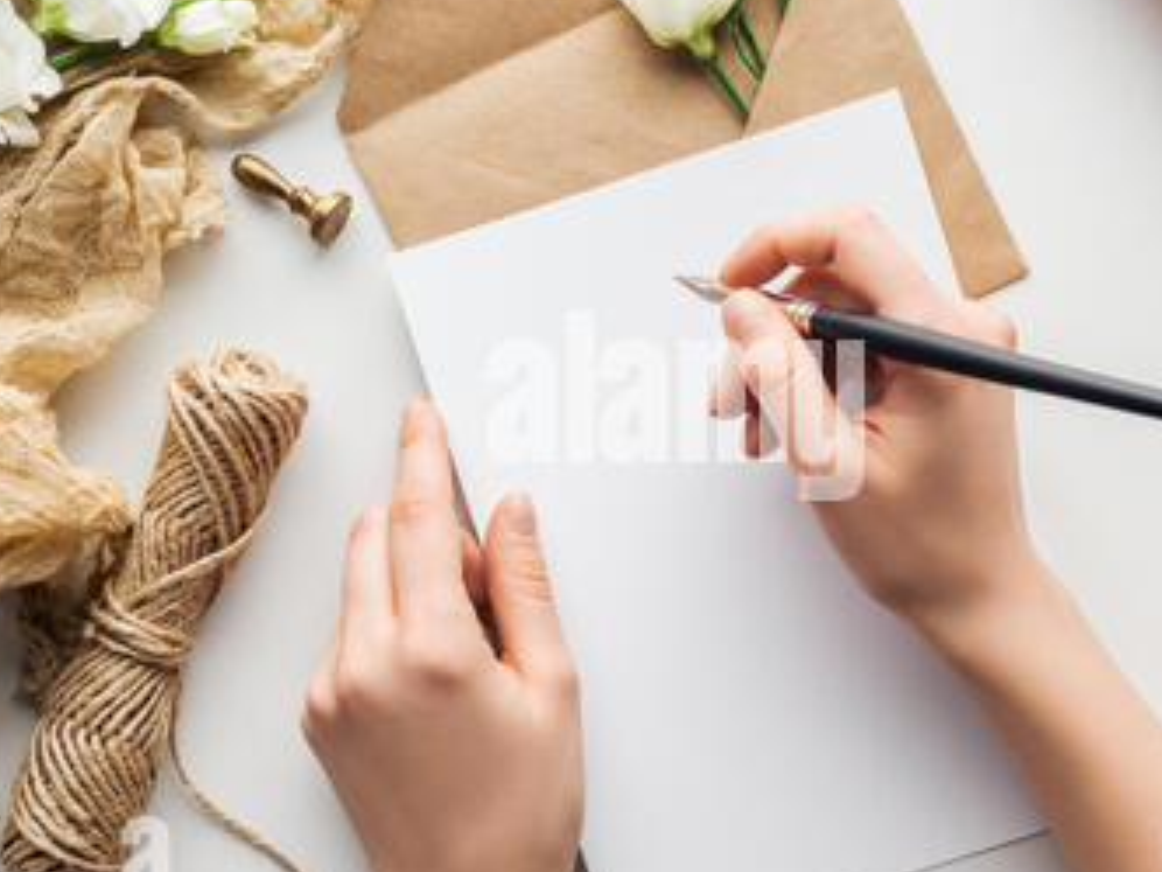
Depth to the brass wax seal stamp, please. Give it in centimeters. Depth: 64.1 centimetres.
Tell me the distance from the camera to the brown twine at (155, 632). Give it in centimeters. Approximately 61.5 centimetres.
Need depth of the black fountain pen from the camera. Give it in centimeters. Around 55.8 centimetres.
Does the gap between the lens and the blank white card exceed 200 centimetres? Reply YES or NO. NO.
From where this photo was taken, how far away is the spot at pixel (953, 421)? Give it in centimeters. 59.1 centimetres or so.
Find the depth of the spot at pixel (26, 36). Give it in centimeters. 62.4 centimetres or so.
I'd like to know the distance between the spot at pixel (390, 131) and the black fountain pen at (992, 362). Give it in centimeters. Somewhere around 22.2 centimetres.
